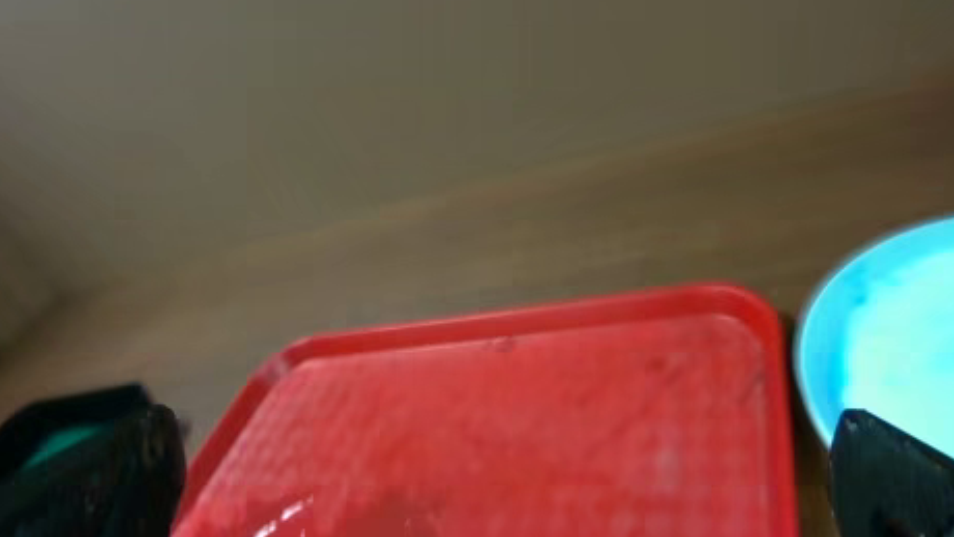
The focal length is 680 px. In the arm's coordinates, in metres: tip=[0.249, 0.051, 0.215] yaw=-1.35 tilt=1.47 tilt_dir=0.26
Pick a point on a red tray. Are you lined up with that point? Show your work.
Red tray: pixel (556, 434)
Spot straight below the gripper: below the picture
Error right in the picture ≈ -0.064 m
Error up in the picture ≈ 0.186 m
Picture right, in the arm's axes = (cos(yaw), sin(yaw)) = (cos(-1.35), sin(-1.35)) = (0.219, -0.976)
Picture up, in the arm's axes = (-sin(yaw), cos(yaw)) = (0.976, 0.219)
Move = error right × picture right + error up × picture up = -0.064 × (0.219, -0.976) + 0.186 × (0.976, 0.219) = (0.168, 0.103) m
New position = tip + move = (0.249, 0.051) + (0.168, 0.103) = (0.417, 0.154) m
Distance to move = √(0.168² + 0.103²) = 0.197 m
Lined up (within 0.02 m)? 0.197 ≥ 0.02, so no
